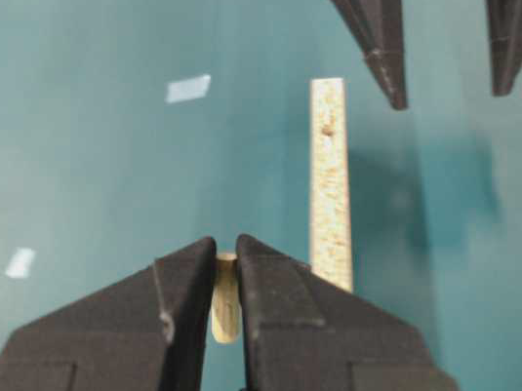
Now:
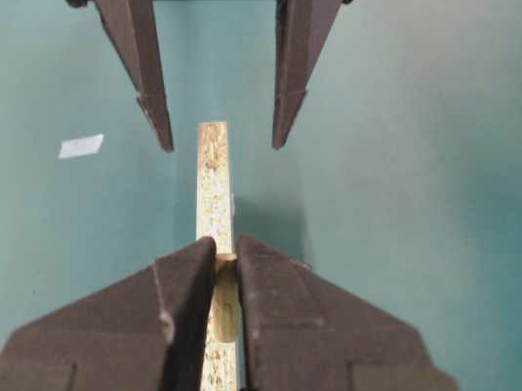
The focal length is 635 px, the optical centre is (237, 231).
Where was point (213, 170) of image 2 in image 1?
[329, 137]
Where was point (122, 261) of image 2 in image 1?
[235, 221]
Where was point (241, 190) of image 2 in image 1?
[354, 141]
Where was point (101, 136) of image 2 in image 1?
[208, 76]
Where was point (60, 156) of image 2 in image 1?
[167, 100]
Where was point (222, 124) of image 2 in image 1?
[340, 82]
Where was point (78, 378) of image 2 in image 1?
on the gripper
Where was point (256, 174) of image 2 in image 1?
[369, 121]
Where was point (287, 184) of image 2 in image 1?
[403, 135]
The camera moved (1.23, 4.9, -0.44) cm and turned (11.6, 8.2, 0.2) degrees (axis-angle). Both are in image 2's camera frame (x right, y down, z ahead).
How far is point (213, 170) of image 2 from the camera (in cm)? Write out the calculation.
In image 1: (329, 137)
Lens distortion: small
Without the rotation = (329, 137) rotated by (-11.6, -8.2, -0.2) degrees = (237, 267)
Disparity in y = 267 - 170 = 97 px
Pixels from centre = 267 - 231 = 36 px
Depth = (focal length * move down - pixels from centre * move ahead) / disparity = (635 * 4.9 - 36 * (-0.44)) / 97 = (3111.5 - (-15.84)) / 97 = 3127.34 / 97 = 32.2 cm
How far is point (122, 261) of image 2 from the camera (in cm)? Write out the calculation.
In image 1: (235, 221)
Lens distortion: small
Without the rotation = (235, 221) rotated by (-11.6, -8.2, -0.2) degrees = (142, 352)
Disparity in y = 352 - 261 = 91 px
Pixels from centre = 352 - 231 = 121 px
Depth = (focal length * move down - pixels from centre * move ahead) / disparity = (635 * 4.9 - 121 * (-0.44)) / 91 = (3111.5 - (-53.24)) / 91 = 3164.74 / 91 = 34.8 cm
